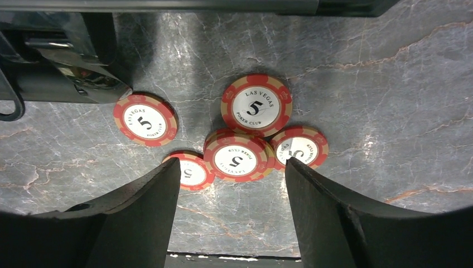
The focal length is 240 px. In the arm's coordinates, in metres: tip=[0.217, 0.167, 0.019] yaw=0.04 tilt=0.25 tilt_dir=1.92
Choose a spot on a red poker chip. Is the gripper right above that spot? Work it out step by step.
Red poker chip: pixel (197, 178)
Spot straight below the gripper: (232, 160)
Gap right in the picture ~ -0.028 m
Gap up in the picture ~ -0.030 m
Picture right, in the arm's axes = (cos(yaw), sin(yaw)) = (cos(0.04), sin(0.04)) = (0.999, 0.040)
Picture up, in the arm's axes = (-sin(yaw), cos(yaw)) = (-0.040, 0.999)
Move = gap right * picture right + gap up * picture up = -0.028 * (0.999, 0.040) + (-0.030) * (-0.040, 0.999) = (-0.027, -0.031) m
Target = tip + move = (0.217, 0.167) + (-0.027, -0.031) = (0.190, 0.136) m
Distance to move = sqrt((-0.027)**2 + (-0.031)**2) = 0.041 m
Lined up (within 0.02 m)? 0.041 >= 0.02, so no
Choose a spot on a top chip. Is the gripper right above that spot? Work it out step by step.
Top chip: pixel (256, 100)
Spot straight below the gripper: (232, 160)
Gap right in the picture ~ 0.013 m
Gap up in the picture ~ 0.039 m
Picture right, in the arm's axes = (cos(yaw), sin(yaw)) = (cos(0.04), sin(0.04)) = (0.999, 0.040)
Picture up, in the arm's axes = (-sin(yaw), cos(yaw)) = (-0.040, 0.999)
Move = gap right * picture right + gap up * picture up = 0.013 * (0.999, 0.040) + 0.039 * (-0.040, 0.999) = (0.011, 0.039) m
Target = tip + move = (0.217, 0.167) + (0.011, 0.039) = (0.228, 0.206) m
Distance to move = sqrt(0.011**2 + 0.039**2) = 0.041 m
Lined up (within 0.02 m)? 0.041 >= 0.02, so no
